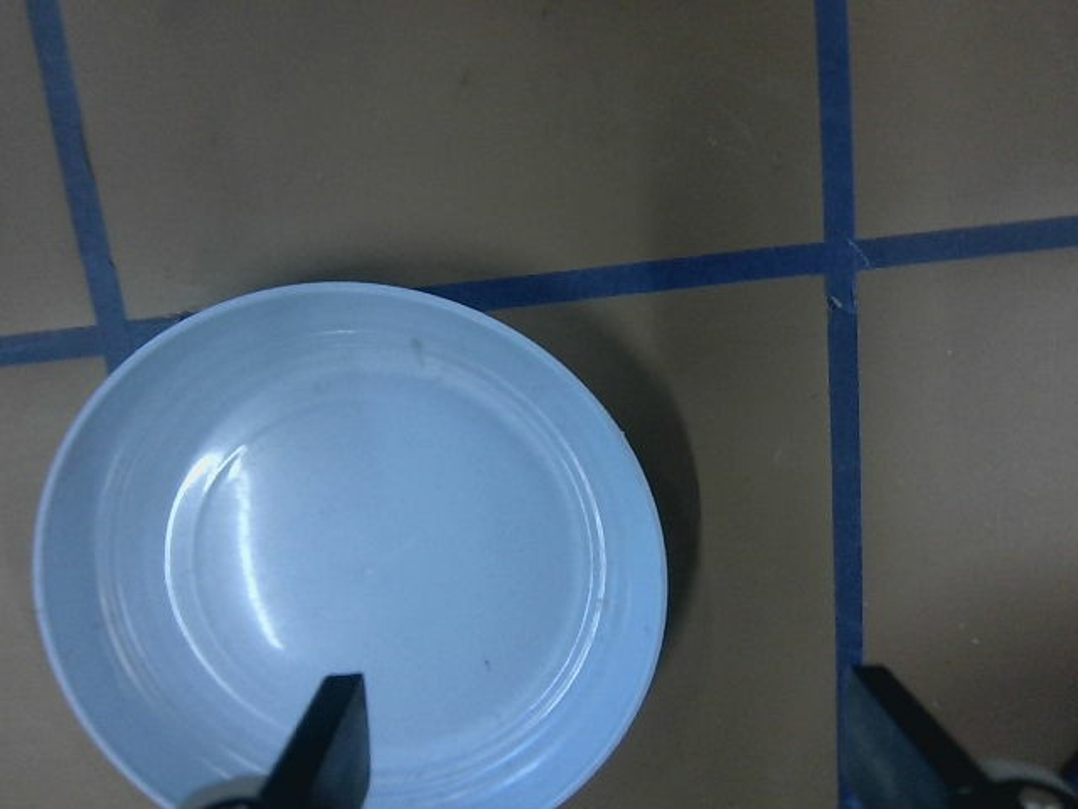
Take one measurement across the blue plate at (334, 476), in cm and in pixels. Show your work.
Actual size ≈ 19.9 cm
Opposite edges: (36, 546), (662, 546)
Size in the image = 662 - 36 = 626 px
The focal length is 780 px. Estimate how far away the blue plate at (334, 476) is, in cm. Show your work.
Distance = focal length · actual size / size in the image = 780 · 19.9 / 626 = 24.8 cm
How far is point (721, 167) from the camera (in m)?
0.247
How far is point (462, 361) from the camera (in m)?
0.249
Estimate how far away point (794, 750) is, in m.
0.287
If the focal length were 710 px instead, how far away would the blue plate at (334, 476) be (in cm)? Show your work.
Distance = focal length · actual size / size in the image = 710 · 19.9 / 626 = 22.6 cm
